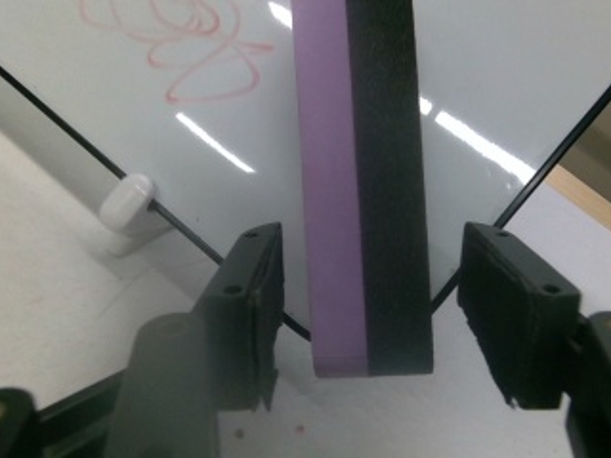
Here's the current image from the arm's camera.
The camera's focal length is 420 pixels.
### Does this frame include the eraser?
yes

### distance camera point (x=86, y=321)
Depth: 151 millimeters.

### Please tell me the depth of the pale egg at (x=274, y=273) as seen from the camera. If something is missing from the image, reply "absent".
absent

